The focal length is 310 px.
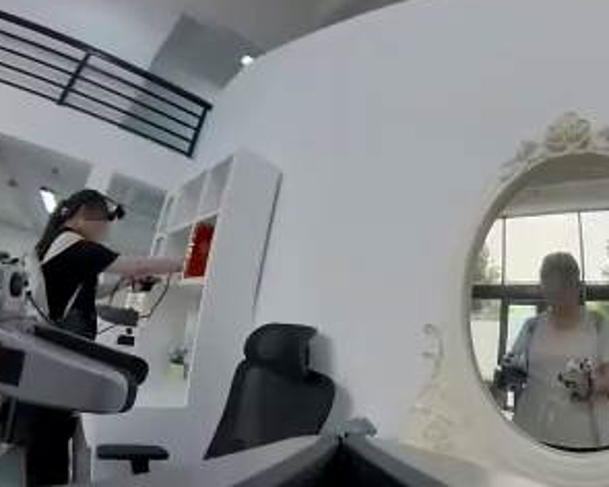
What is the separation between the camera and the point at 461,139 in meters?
0.786

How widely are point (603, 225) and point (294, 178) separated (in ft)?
4.099

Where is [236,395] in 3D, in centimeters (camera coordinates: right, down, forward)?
(-26.1, 54.5, 105.7)

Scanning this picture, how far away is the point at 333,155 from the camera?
128.6 cm

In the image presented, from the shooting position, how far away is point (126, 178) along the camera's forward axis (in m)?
3.202

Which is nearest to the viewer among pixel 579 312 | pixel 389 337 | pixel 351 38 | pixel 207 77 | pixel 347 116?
pixel 579 312

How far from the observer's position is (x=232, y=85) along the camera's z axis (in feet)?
11.395

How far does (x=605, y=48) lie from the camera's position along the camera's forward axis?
0.501m

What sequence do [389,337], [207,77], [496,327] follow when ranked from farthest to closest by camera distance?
[207,77] → [389,337] → [496,327]

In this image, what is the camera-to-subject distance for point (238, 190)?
1439mm

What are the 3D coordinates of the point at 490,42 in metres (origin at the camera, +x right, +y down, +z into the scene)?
(0.552, -0.651, 0.798)

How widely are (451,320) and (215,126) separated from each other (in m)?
3.283

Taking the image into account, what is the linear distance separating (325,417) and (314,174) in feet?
3.192

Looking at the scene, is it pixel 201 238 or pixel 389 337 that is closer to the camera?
pixel 389 337

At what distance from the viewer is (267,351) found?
3.287 ft

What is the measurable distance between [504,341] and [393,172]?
62.9 cm

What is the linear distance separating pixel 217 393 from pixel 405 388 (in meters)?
0.827

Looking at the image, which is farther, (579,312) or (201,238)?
(201,238)

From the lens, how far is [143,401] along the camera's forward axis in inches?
42.13

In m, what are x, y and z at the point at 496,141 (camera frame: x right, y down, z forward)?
(0.475, -0.272, 0.691)

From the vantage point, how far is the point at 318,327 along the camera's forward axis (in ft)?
3.395

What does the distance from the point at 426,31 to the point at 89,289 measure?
170.9 centimetres
